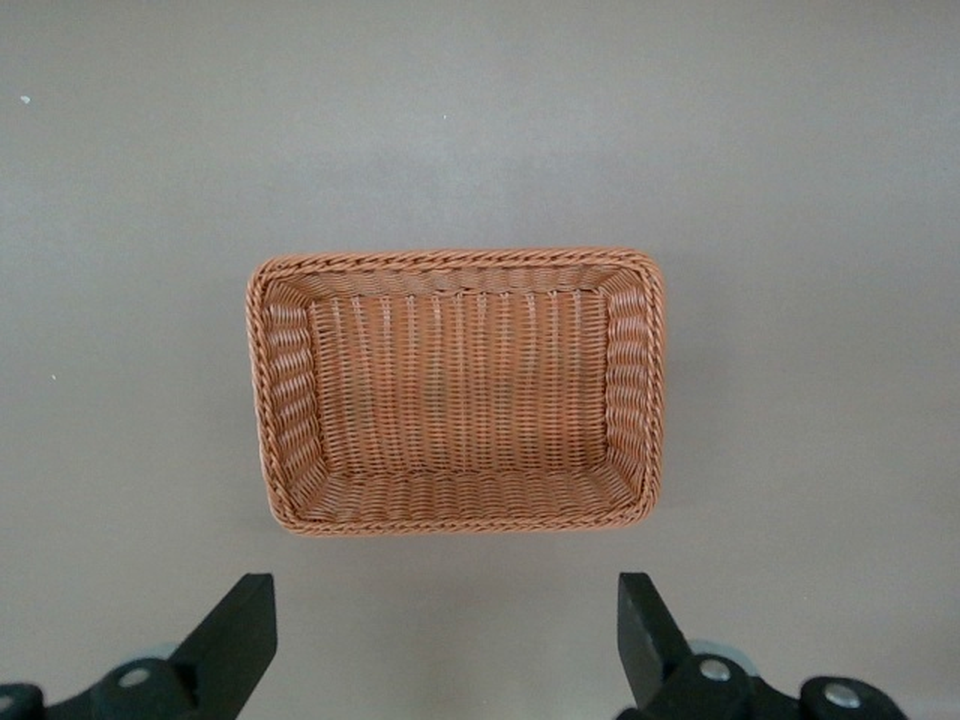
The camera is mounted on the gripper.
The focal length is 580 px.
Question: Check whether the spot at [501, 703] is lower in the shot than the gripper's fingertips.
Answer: yes

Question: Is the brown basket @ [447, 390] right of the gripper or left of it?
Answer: left

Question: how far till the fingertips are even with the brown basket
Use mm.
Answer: 381

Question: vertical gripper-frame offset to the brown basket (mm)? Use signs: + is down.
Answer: -6

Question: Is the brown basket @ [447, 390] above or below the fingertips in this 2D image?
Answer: above

